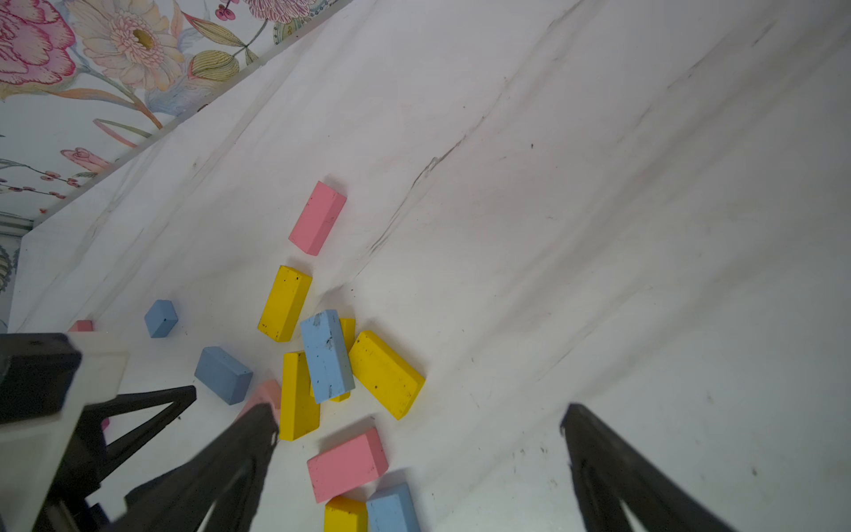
I need to know whether the blue brick near column 161, row 318 is less than 700 mm from the hand's fingertips. (yes/no)
=> Yes.
How much more must the gripper move forward for its fingers to be level with the pink block near column 353, row 464?
=> 71 mm.
distance left right from fingers to the pink block near column 353, row 464?
=> Left: 48 mm.
Please say distance from gripper finger tip until the blue block near column 220, row 370.
=> 279 mm.
Up-down offset from the TCP line to the pink block near column 353, row 464, per the wrist camera?
=> Down: 141 mm.
